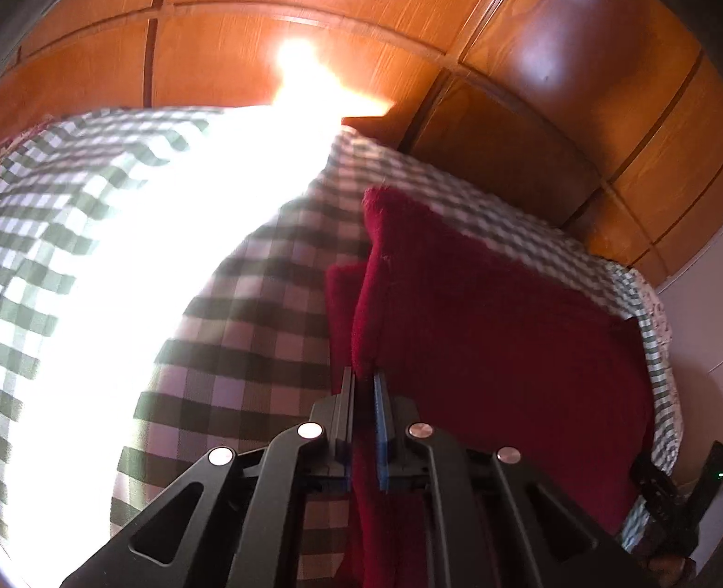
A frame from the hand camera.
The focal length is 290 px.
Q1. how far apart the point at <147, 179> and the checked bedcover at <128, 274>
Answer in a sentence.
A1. It comes to 0.090 m.

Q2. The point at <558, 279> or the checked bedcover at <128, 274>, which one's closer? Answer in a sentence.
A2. The checked bedcover at <128, 274> sits closer.

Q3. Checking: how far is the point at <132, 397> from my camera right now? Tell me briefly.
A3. Maybe 0.099 m.

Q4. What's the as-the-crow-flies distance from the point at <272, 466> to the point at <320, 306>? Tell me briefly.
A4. About 0.115 m apart.

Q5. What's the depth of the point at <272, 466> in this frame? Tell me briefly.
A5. Around 0.060 m.

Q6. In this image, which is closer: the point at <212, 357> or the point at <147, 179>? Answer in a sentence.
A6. The nearer one is the point at <212, 357>.

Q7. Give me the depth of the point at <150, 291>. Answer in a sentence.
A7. The point at <150, 291> sits about 0.130 m away.

